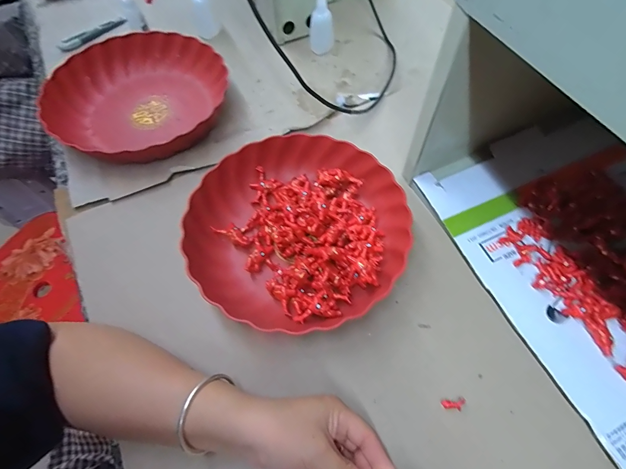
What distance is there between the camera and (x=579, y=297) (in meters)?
0.347

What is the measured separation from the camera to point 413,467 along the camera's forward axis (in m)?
0.295

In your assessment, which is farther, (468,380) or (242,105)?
(242,105)

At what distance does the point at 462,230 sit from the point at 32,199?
1.003 metres

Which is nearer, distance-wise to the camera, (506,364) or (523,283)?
(506,364)

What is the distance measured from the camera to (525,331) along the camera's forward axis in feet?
1.117

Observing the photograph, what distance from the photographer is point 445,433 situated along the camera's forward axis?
0.310 m

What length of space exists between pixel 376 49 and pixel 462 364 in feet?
1.769

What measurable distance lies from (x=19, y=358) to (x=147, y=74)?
477mm

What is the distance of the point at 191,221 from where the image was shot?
38.5cm

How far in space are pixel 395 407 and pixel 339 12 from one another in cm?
67.8

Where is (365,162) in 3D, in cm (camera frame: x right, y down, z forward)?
(6.8, -9.0, 42.8)

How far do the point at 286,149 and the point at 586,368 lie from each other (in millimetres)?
411

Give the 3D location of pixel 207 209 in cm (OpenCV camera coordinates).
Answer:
(-12.2, -2.9, 41.0)

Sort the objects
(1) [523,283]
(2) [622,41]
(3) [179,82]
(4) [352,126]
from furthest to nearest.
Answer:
(3) [179,82], (4) [352,126], (1) [523,283], (2) [622,41]

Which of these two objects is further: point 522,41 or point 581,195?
point 581,195

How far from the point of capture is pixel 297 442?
0.817ft

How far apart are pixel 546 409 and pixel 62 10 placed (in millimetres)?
965

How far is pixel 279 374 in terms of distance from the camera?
347 millimetres

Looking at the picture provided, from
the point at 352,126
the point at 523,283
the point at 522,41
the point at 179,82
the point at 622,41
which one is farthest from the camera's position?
the point at 179,82

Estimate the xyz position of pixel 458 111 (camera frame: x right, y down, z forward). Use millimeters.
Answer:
(156, -131, 356)

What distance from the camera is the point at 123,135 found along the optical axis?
1.717 feet

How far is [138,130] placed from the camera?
0.523 m
